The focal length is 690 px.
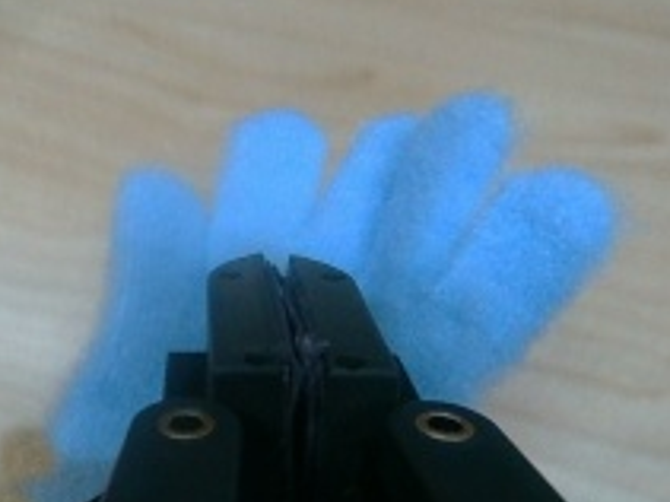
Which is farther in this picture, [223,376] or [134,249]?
[134,249]

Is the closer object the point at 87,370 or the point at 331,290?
the point at 331,290

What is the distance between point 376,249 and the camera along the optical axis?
20.0 cm

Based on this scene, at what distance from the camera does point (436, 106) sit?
0.241m

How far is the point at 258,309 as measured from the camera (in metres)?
0.094

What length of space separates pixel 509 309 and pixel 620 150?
7.6 cm

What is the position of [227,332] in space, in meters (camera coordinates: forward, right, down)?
(0.087, -0.014, 0.010)

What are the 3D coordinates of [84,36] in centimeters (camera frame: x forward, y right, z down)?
(24.2, -9.0, -7.8)

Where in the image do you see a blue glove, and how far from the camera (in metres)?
(423, 198), 0.214 metres

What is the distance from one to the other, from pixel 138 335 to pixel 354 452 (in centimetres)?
10.5

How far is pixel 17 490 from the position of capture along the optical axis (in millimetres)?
146

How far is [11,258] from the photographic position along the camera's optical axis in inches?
7.18

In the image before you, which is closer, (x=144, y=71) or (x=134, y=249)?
(x=134, y=249)

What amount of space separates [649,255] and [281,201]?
0.105 metres

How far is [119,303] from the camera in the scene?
0.584 ft

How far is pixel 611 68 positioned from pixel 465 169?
77mm

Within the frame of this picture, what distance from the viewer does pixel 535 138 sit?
0.778 ft

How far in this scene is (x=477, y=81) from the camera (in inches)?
9.85
